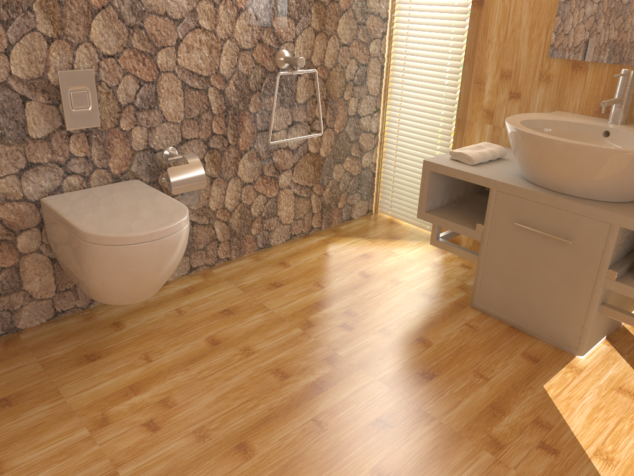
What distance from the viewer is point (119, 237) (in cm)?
166

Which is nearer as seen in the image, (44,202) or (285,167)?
(44,202)

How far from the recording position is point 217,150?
7.78 feet

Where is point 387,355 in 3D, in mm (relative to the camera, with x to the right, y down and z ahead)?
(259, 429, 2008)

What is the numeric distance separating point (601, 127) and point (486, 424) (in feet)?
4.03

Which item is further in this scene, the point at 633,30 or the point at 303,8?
the point at 303,8

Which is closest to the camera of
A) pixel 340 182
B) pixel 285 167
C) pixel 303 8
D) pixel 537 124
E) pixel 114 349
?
pixel 114 349

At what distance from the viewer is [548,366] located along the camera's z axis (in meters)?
1.98

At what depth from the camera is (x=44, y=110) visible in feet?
6.07

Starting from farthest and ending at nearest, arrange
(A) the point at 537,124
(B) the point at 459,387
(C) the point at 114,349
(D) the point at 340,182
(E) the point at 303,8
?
1. (D) the point at 340,182
2. (E) the point at 303,8
3. (A) the point at 537,124
4. (C) the point at 114,349
5. (B) the point at 459,387

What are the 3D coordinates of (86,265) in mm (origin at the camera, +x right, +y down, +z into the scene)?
(-733, 88, 1746)

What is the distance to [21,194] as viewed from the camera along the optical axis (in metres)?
1.89

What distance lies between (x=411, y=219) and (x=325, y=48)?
1.08 meters

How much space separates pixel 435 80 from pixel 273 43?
88 centimetres

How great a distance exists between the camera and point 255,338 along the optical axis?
6.83ft

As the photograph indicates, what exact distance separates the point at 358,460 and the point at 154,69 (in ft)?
5.07

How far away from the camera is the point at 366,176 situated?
3.11m

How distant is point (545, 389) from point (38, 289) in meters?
1.85

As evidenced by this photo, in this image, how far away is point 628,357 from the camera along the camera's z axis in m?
2.05

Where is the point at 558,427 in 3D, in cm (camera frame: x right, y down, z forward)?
(75, 59, 170)

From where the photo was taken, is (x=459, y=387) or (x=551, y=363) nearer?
(x=459, y=387)

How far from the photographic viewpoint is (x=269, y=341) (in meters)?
2.06

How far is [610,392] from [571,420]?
0.78 feet
